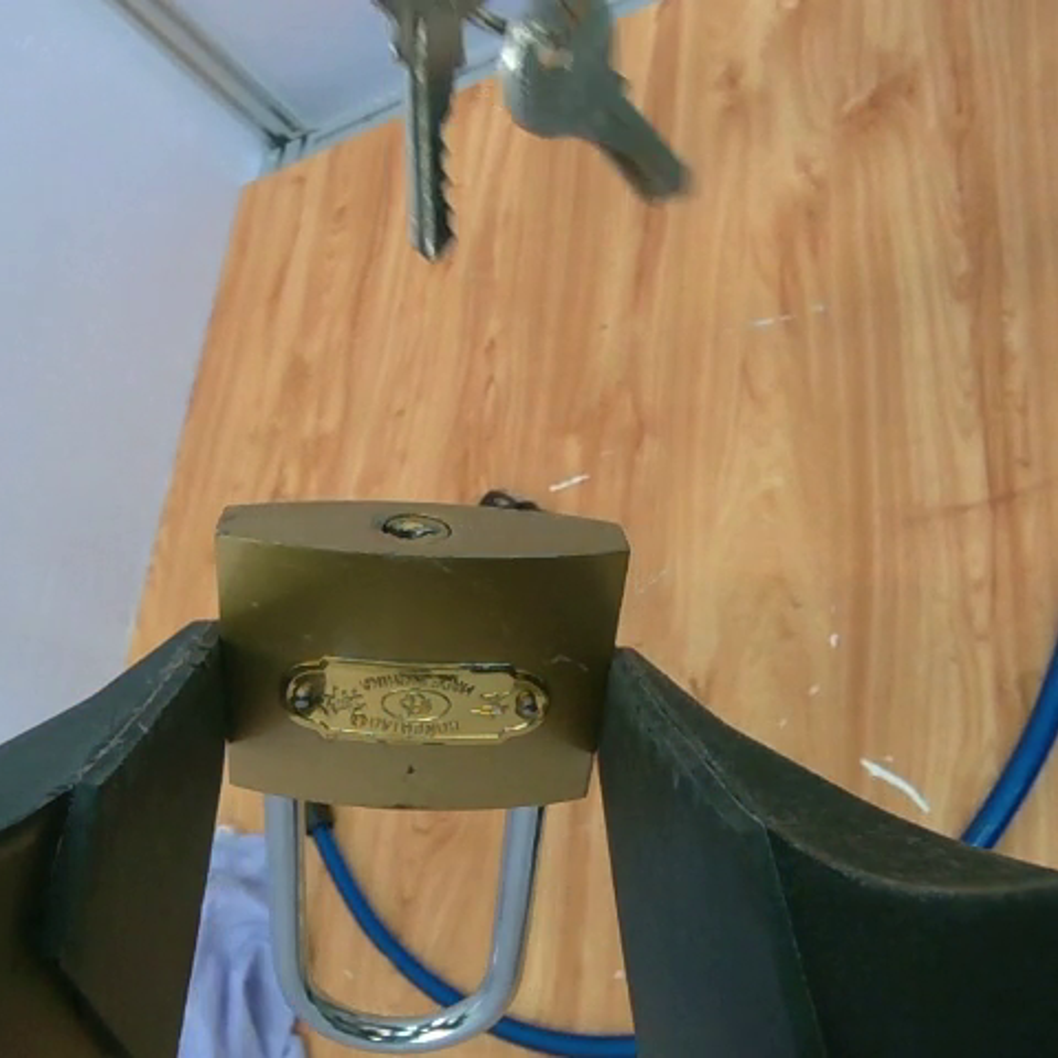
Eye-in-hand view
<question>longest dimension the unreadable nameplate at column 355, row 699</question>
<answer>3.6 cm</answer>
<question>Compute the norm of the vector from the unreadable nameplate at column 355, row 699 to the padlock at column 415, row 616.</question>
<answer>1.5 cm</answer>
